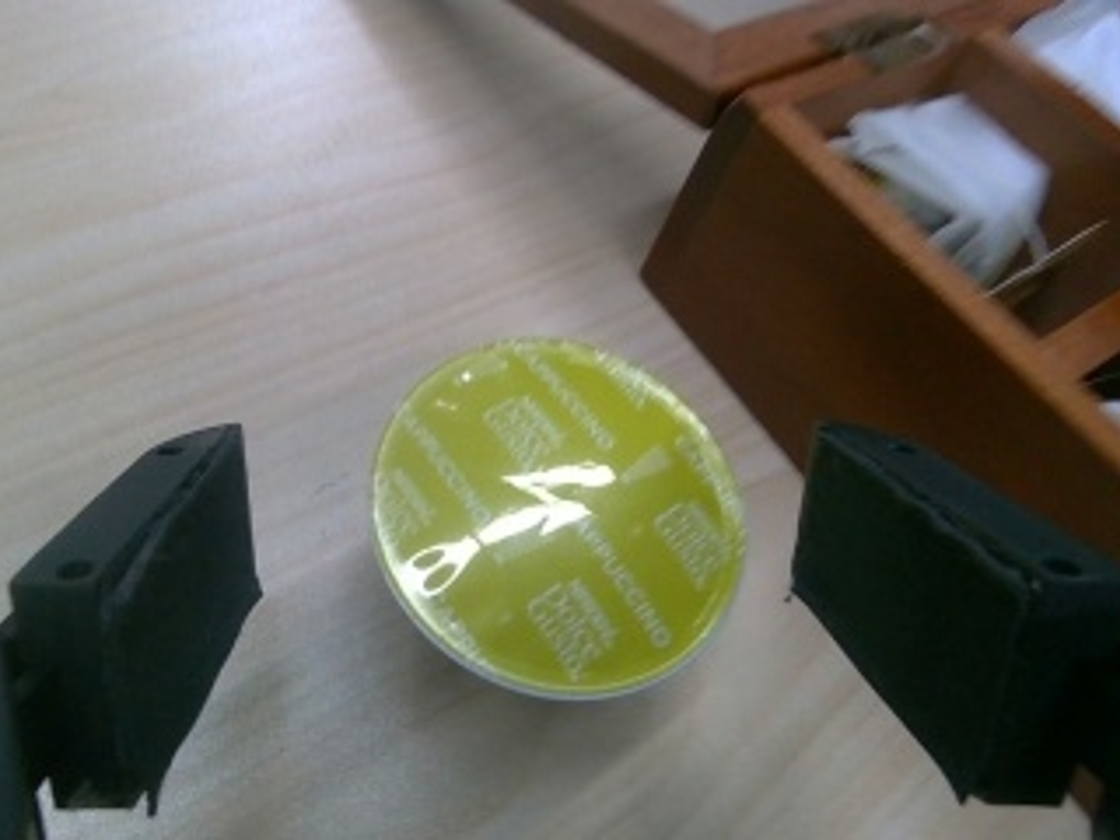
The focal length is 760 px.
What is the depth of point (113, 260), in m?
0.158
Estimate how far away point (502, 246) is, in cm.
17.5
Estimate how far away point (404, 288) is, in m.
0.165
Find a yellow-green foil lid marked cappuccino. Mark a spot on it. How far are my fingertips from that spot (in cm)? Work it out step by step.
Where the fingertips would meet: at (516, 470), depth ~ 11.4 cm
Yellow-green foil lid marked cappuccino: at (561, 526), depth ~ 10.2 cm
Forward = object depth - fingertip depth = 10.2 - 11.4 = -1.2 cm
Right of the fingertips ~ 0.5 cm
Down from the fingertips ~ 0.7 cm
Total distance = sqrt(forward**2 + right**2 + down**2) = sqrt((-1.2)**2 + 0.5**2 + 0.7**2) = 1.5 cm
